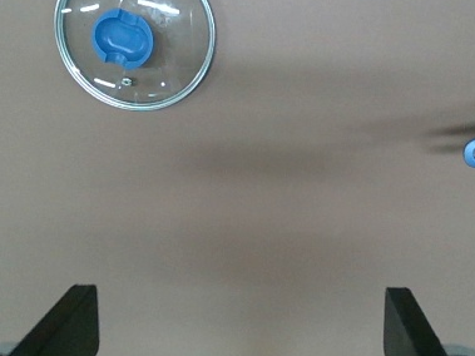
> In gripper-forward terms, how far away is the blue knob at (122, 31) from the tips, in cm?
34.2cm
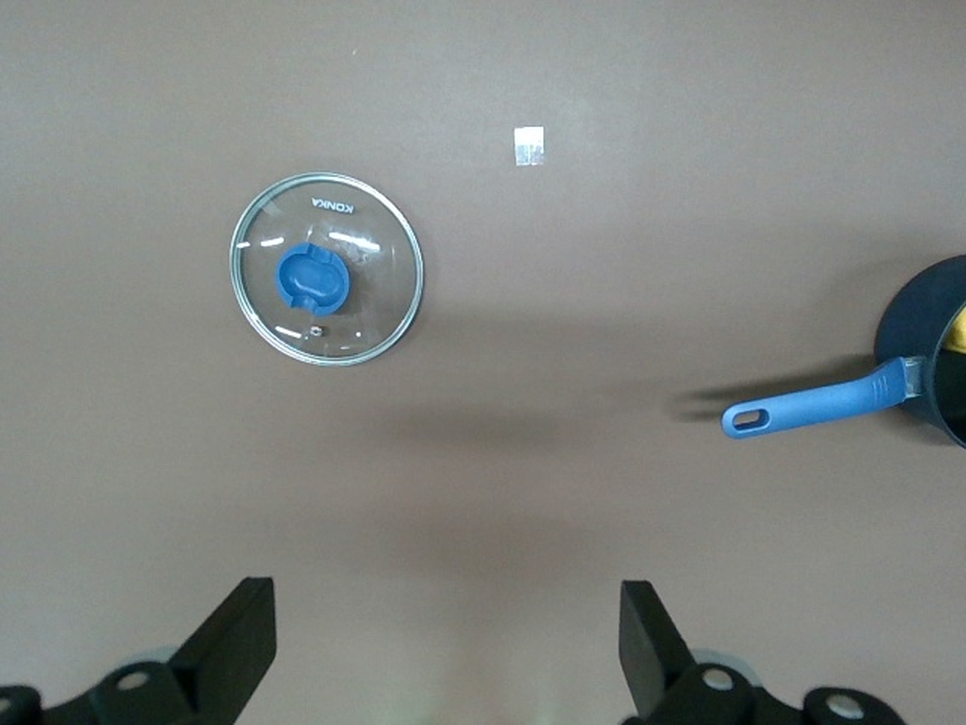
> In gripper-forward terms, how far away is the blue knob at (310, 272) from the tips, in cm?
34.3cm
